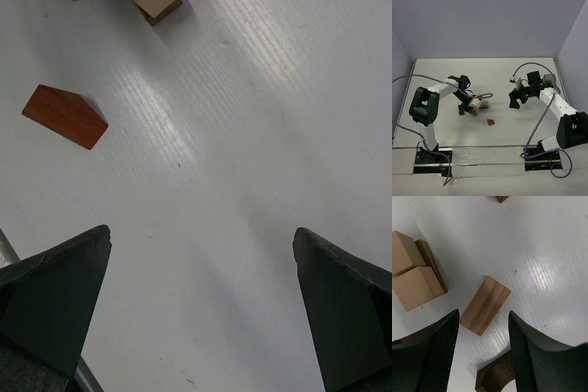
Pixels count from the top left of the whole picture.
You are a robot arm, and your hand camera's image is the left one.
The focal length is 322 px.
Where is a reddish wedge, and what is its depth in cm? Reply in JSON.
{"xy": [64, 115], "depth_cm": 25.5}
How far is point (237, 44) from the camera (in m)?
0.237
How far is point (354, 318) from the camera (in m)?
0.085
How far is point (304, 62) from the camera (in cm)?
22.7
